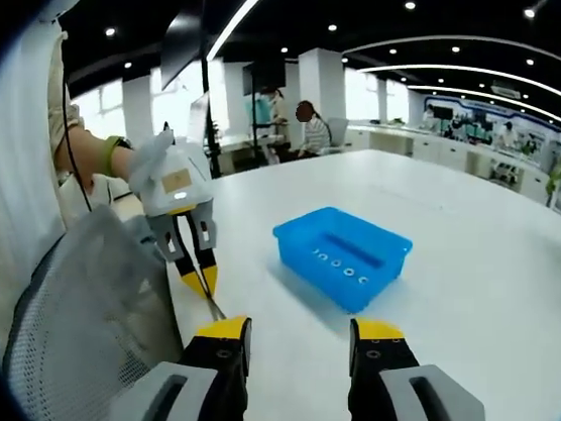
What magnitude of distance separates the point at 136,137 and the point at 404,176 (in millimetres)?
4374

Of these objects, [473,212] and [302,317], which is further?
[473,212]

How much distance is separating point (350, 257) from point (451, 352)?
0.682 feet

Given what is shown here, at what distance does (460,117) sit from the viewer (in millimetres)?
3436

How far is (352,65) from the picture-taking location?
4.223m

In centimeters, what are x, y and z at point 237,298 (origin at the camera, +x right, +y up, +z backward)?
(-5.9, -11.6, -26.1)

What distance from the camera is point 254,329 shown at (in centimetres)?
21.4

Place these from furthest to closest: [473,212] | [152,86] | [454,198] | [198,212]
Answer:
[152,86] → [454,198] → [473,212] → [198,212]

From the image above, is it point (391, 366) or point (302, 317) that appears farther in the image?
point (302, 317)

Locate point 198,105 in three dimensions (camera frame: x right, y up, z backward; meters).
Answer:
(-0.396, 0.492, -0.862)

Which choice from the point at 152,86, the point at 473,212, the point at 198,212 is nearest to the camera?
the point at 198,212

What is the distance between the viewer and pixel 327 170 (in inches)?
31.43

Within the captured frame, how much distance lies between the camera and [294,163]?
0.947 meters

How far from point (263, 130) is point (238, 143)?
329 mm

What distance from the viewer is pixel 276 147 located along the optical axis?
8.743 feet

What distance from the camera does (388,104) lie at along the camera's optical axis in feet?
16.695

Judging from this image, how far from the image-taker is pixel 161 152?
171 mm

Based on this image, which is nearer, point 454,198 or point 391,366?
point 391,366

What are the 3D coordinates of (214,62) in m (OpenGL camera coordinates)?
(-1.436, 3.061, -3.463)

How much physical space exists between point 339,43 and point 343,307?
464.7 centimetres

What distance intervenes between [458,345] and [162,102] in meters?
4.639

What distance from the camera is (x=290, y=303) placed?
24.8 cm

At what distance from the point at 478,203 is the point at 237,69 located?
4.727 metres
